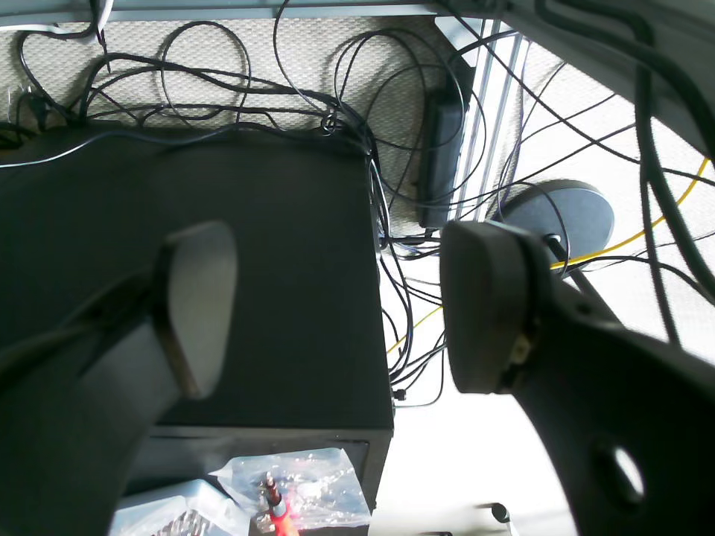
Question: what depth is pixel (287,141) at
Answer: Pixel (287,141) sits about 597 millimetres away.

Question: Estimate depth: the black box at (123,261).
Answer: It's roughly 379 millimetres from the lens.

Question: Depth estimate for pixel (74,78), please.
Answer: Somewhere near 569 millimetres.

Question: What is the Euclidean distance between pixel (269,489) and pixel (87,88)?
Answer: I get 601 millimetres.

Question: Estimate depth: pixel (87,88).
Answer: Around 575 millimetres.

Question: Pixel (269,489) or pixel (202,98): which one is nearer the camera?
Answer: Pixel (269,489) is in front.

